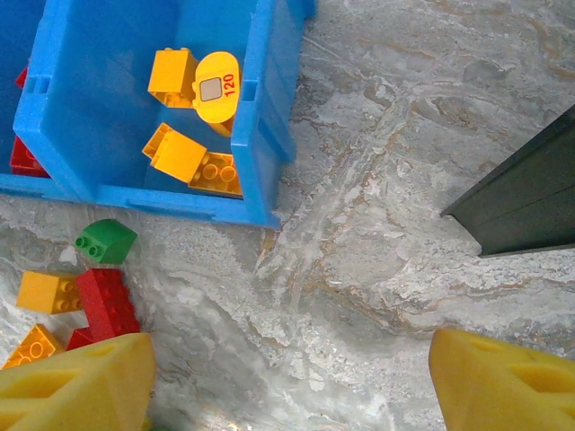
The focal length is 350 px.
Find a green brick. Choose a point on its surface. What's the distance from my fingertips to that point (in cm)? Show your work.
Where the fingertips would meet: pixel (292, 348), depth ≈ 9.3 cm
Green brick: pixel (106, 240), depth ≈ 29.8 cm
Ahead = object depth − fingertip depth = 29.8 − 9.3 = 20.5 cm
Right of the fingertips ≈ -15.7 cm
Down from the fingertips ≈ -1.5 cm
Straight-line distance = √(ahead² + right² + down²) = √(20.5² + (-15.7)² + (-1.5)²) = 25.9 cm
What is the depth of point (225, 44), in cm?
32.7
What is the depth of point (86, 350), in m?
0.080
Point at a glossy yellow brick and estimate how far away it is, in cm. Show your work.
Position in the image: (47, 292)
Opposite edges: (48, 312), (50, 272)
Span in pixels = √((50 − 48)² + (312 − 272)²) = 40 px
True span ≈ 3.4 cm
Distance from the camera = focal length × true span ÷ span in pixels = 350 × 3.4 ÷ 40 = 29.8 cm
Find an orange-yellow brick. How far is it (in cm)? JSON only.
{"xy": [39, 345], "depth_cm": 30.2}
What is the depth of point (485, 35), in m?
0.278
